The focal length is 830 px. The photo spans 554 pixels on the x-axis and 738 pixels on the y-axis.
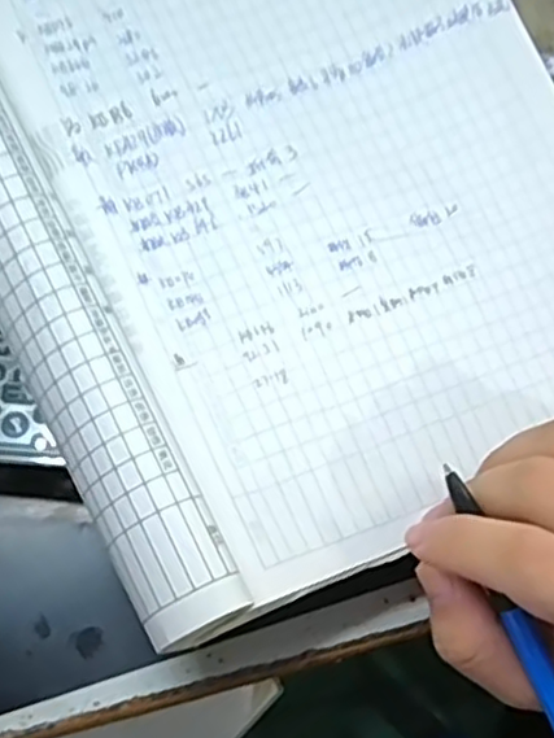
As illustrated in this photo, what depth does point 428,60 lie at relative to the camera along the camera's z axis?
354 millimetres

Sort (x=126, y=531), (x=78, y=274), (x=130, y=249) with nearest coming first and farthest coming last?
1. (x=126, y=531)
2. (x=78, y=274)
3. (x=130, y=249)

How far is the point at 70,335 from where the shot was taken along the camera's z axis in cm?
27.0

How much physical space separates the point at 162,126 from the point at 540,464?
19.3 cm

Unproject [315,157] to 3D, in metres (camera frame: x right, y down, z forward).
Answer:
(0.015, -0.077, 0.335)

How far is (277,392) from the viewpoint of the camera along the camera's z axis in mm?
292

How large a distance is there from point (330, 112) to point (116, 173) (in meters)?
0.087

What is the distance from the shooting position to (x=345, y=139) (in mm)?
341

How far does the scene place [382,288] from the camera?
31.3cm

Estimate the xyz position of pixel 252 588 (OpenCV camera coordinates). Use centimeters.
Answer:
(-0.8, 7.1, 25.6)

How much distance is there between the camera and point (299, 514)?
0.275m

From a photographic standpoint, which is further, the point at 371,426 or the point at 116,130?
the point at 116,130

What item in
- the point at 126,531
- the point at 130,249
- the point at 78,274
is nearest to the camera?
the point at 126,531

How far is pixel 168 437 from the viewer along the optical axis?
0.261m

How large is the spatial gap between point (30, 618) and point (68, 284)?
0.121m

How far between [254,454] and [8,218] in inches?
4.37

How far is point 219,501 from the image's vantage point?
0.271m

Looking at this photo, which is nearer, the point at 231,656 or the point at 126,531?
the point at 126,531

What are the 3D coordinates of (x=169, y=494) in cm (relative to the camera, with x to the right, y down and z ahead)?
(-3.3, 4.0, 25.0)

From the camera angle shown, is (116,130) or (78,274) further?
(116,130)

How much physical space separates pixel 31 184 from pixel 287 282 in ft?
0.300

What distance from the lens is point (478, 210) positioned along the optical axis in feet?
1.085
